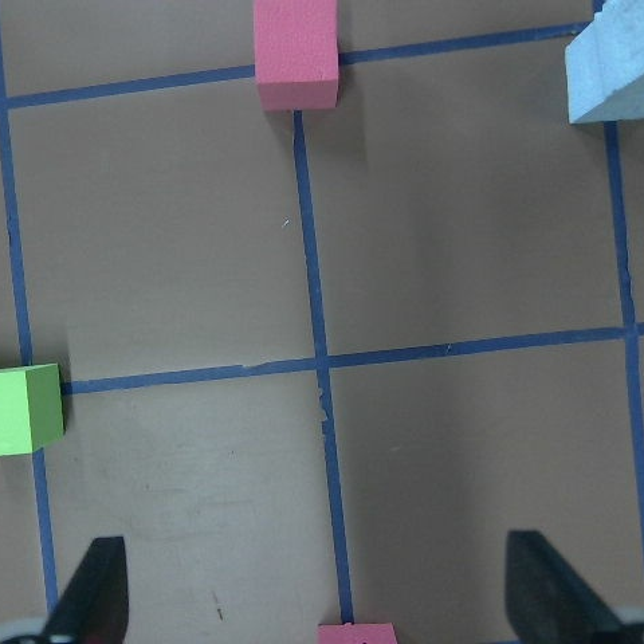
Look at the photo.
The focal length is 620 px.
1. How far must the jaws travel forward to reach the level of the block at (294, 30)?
30.4 centimetres
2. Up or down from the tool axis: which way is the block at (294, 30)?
up
